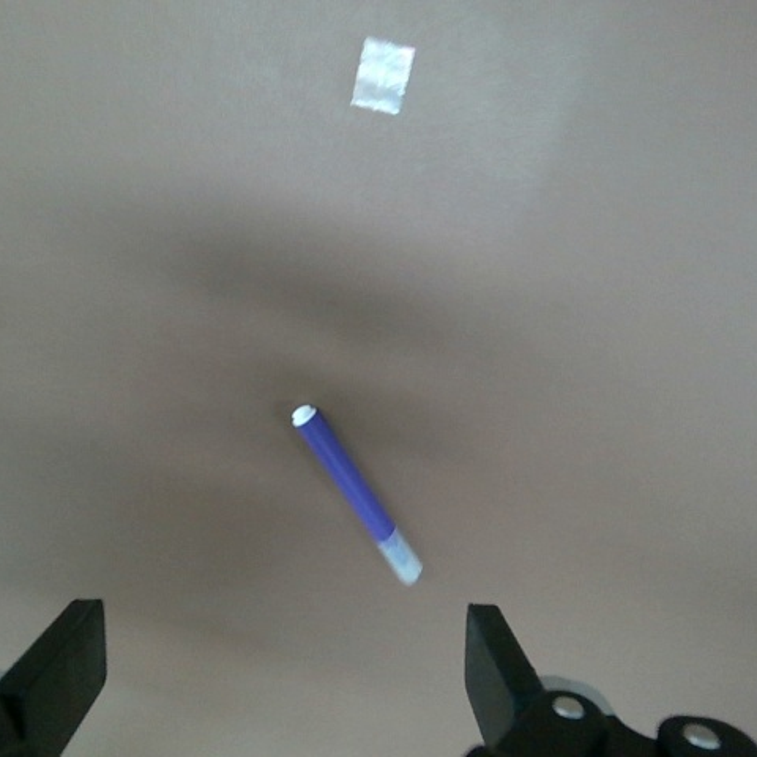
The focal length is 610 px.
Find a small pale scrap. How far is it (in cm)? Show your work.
Position in the image: (387, 62)
Edges: (359, 71), (407, 81)
Apparent size = √((407 - 359)² + (81 - 71)²) = 49 px
Real size ≈ 2.4 cm
Depth = focal length × real size / apparent size = 610 × 2.4 / 49 = 29.9 cm
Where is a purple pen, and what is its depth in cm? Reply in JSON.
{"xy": [309, 421], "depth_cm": 35.1}
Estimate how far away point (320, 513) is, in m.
0.380
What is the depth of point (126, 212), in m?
0.320
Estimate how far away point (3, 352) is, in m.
0.349
